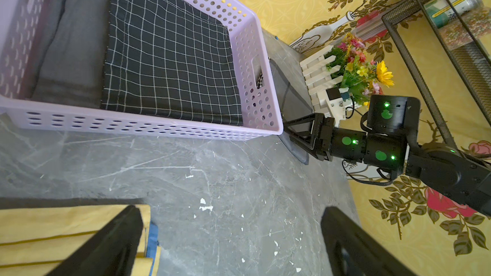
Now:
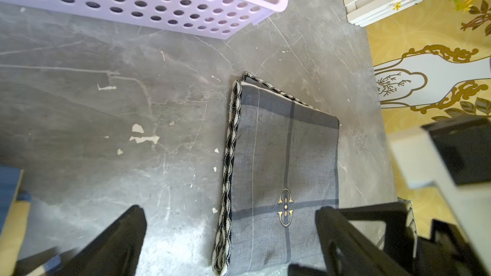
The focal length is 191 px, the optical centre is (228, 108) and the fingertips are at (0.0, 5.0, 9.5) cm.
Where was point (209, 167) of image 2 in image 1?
[239, 228]
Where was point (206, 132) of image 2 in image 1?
[236, 202]
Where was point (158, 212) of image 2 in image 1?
[213, 259]
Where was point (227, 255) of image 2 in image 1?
out of view
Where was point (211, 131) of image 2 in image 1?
[239, 202]
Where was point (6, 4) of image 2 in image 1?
[152, 136]
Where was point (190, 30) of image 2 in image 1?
[227, 138]
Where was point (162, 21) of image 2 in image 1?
[217, 137]
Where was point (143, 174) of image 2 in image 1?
[206, 231]
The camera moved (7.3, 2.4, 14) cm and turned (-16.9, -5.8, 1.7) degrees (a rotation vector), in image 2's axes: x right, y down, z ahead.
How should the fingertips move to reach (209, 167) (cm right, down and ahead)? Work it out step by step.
Match in image 1: (239, 228)
Lens distortion: small
Without the rotation = (239, 228) rotated by (16.9, 5.8, -1.7) degrees = (259, 160)
Disparity in x = 259 - 209 = 50 px
Pixels from centre = 259 - 228 = 31 px
Depth = (focal length * move right - pixels from centre * move ahead) / disparity = (191 * 7.3 - 31 * 14) / 50 = (1394.3 - 434) / 50 = 960.3 / 50 = 19.2 cm
Right of the camera: about -1.9 cm
Down from the camera: about 5.5 cm
From the fingertips = (right, down, depth) - fingertips = (-1.9, 5.5, 19.2) - (0.0, 5.0, 9.5) = (-1.9, 0.5, 9.7) cm
Between the fingers? no
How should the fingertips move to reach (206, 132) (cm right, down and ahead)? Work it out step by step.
Match in image 1: (236, 202)
Lens distortion: small
Without the rotation = (236, 202) rotated by (16.9, 5.8, -1.7) degrees = (256, 139)
Disparity in x = 256 - 206 = 50 px
Pixels from centre = 256 - 228 = 28 px
Depth = (focal length * move right - pixels from centre * move ahead) / disparity = (191 * 7.3 - 28 * 14) / 50 = (1394.3 - 392) / 50 = 1002.3 / 50 = 20.0 cm
Right of the camera: about -2.4 cm
Down from the camera: about 2.3 cm
From the fingertips = (right, down, depth) - fingertips = (-2.4, 2.3, 20.0) - (0.0, 5.0, 9.5) = (-2.4, -2.7, 10.5) cm
Between the fingers? no
